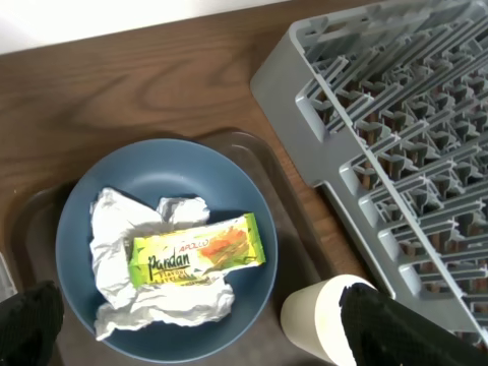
the round dark blue dish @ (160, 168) depth along approach from the fingertips (centimeters):
24.7
the yellow-green snack wrapper horizontal side vs hand:
left
end effector lateral offset to the round dark blue dish (centimeters; count right as positive):
-4.3
remaining fingertip advance to the yellow-green snack wrapper (centimeters):
18.3
